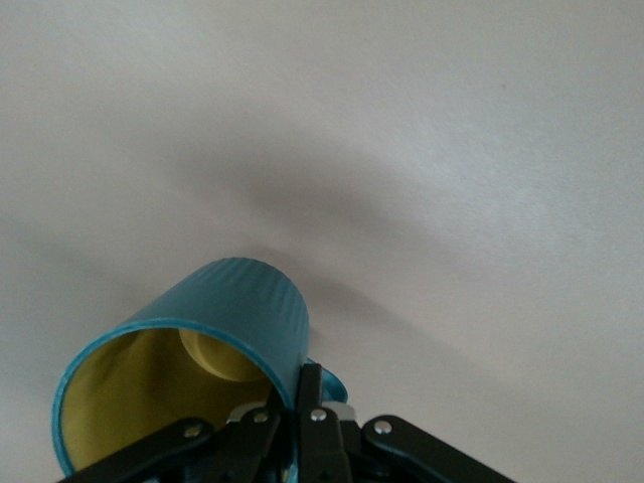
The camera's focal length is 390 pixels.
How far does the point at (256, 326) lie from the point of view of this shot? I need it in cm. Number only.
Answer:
13.4
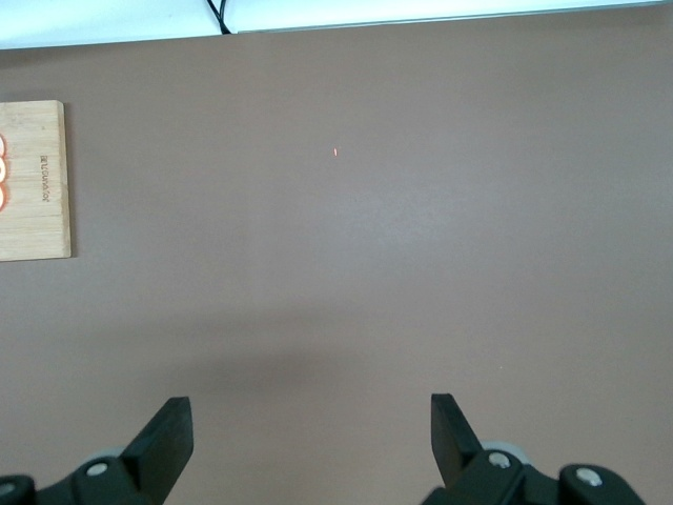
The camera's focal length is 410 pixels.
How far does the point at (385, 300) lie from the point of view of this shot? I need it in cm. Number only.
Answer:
62.0
